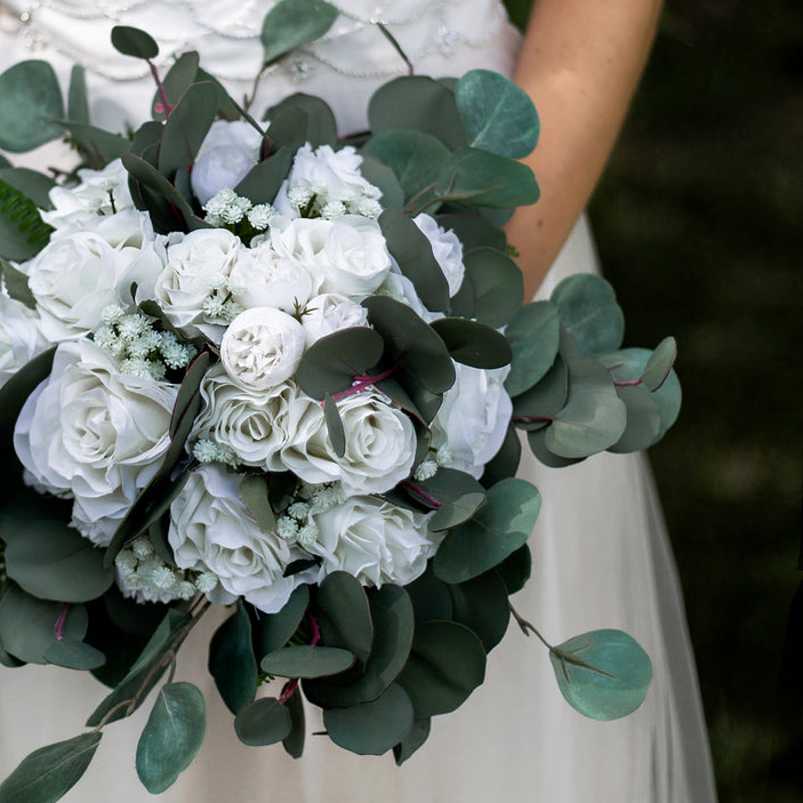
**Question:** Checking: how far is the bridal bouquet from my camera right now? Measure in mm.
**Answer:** That's 1026 millimeters.

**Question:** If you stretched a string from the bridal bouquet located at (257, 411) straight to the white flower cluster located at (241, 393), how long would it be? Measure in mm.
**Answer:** Estimated: 11 millimeters.

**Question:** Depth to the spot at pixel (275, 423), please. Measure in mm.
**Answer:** Looks like 1024 millimeters.

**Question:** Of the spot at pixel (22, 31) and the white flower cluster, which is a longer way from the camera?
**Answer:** The spot at pixel (22, 31) is the farther one.

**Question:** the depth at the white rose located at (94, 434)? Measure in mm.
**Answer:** I'd estimate 1041 millimeters.

